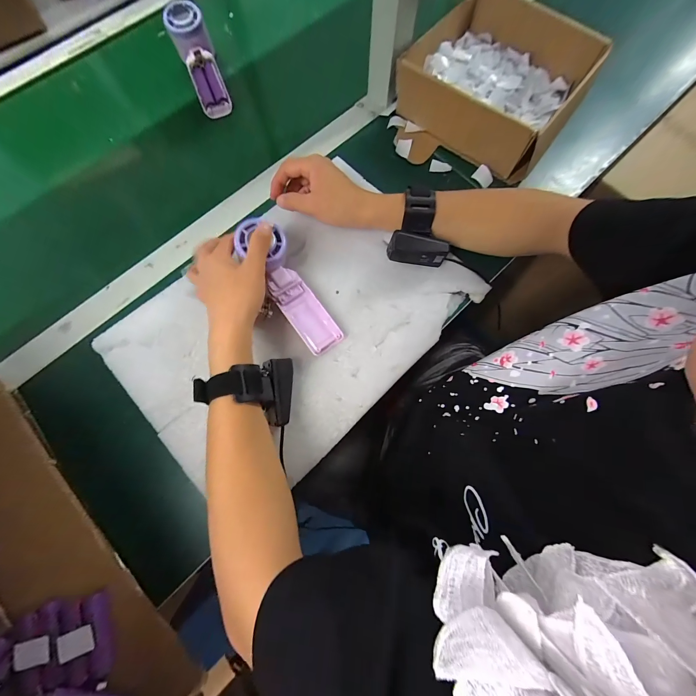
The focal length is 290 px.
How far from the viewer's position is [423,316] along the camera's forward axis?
358 millimetres

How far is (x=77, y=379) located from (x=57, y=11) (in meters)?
0.606

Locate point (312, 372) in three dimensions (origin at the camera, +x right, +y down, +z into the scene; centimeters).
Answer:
(-4.2, 2.9, 34.3)

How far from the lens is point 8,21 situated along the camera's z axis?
0.426 m

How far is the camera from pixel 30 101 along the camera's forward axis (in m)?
0.472

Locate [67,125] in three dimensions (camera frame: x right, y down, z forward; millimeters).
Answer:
(-494, -391, 514)

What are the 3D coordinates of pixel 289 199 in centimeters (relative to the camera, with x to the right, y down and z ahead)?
(-6.9, -17.6, 34.6)

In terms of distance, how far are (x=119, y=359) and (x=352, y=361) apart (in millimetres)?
270

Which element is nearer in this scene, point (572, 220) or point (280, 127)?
point (572, 220)

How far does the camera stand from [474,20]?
459 millimetres

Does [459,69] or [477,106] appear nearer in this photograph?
[477,106]

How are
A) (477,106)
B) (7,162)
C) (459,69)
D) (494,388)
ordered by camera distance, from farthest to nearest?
(7,162), (459,69), (477,106), (494,388)

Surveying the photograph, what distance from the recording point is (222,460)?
24.0 cm

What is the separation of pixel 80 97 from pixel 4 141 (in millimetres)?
149

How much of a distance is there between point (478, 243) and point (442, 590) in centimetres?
35.0

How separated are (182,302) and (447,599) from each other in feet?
1.244

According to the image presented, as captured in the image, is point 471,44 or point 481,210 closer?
point 481,210

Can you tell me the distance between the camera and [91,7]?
19.08 inches

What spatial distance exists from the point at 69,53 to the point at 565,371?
2.746 feet

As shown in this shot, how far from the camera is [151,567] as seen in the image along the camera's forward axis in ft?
1.033

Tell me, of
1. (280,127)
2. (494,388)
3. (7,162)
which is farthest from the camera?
(280,127)

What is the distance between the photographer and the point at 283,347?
34.6 centimetres

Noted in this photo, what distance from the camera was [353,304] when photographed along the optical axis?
36.6 cm
